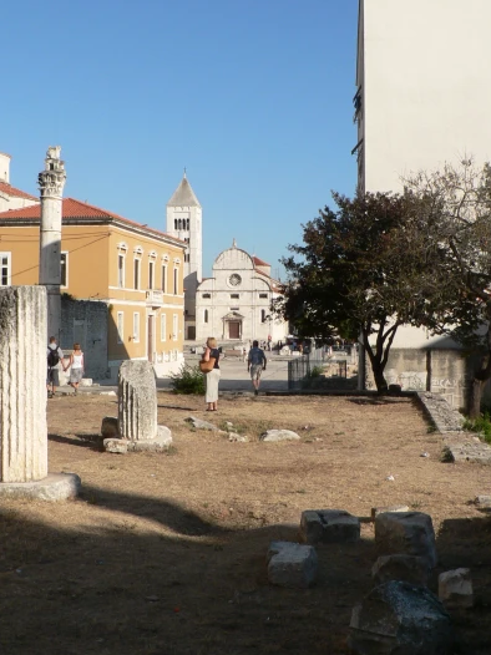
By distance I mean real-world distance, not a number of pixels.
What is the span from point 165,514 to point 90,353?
2887cm

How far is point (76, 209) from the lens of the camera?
136 ft

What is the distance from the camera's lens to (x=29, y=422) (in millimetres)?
9258

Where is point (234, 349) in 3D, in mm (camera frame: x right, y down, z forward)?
(-829, 1678, 68524)

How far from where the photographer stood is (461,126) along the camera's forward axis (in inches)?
1195

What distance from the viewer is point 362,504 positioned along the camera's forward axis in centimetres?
941

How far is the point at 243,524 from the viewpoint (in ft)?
28.6

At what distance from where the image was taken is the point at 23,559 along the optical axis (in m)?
7.06

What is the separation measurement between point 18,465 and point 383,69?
81.3 ft

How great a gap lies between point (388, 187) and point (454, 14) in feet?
20.9

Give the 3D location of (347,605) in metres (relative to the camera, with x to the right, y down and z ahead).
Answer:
(0.67, 1.85, 6.00)

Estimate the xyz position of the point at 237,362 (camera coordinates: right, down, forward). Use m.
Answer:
(-0.55, 2.35, 58.86)

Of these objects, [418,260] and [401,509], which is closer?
[401,509]

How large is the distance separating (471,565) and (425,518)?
0.48 m

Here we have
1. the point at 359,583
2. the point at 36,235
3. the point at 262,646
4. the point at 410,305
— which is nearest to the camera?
the point at 262,646

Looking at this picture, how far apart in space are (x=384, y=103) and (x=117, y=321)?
16.8m

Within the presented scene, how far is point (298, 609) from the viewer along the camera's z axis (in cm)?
592

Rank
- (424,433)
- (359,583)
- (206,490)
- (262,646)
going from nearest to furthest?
(262,646), (359,583), (206,490), (424,433)

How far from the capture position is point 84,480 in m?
10.4

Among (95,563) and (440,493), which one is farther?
(440,493)

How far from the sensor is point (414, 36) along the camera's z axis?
99.8 feet

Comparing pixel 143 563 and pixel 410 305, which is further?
pixel 410 305

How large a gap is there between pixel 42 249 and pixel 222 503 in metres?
22.1
